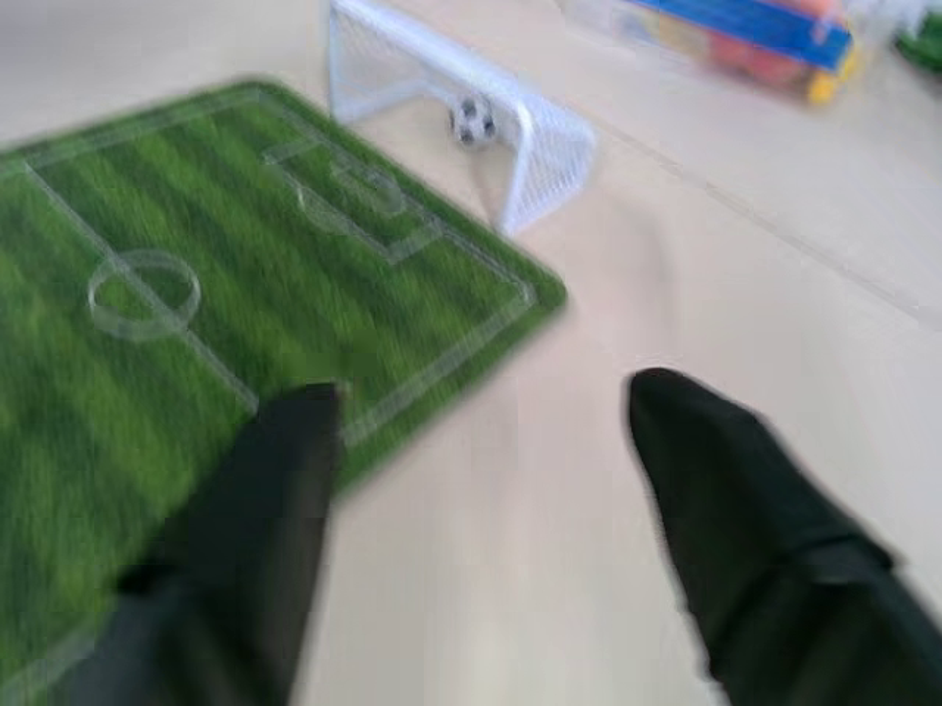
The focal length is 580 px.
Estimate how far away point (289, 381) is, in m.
0.184
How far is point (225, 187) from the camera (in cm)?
24.2
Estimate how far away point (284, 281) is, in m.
0.215
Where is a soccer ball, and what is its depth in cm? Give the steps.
Position in the image: (473, 118)
Endpoints: (464, 97), (479, 147)
Span in the image = √((479 − 464)² + (147 − 97)²) = 52 px
Physical span ≈ 2.5 cm
Depth = focal length × physical span / span in the image = 580 × 2.5 / 52 = 27.9 cm
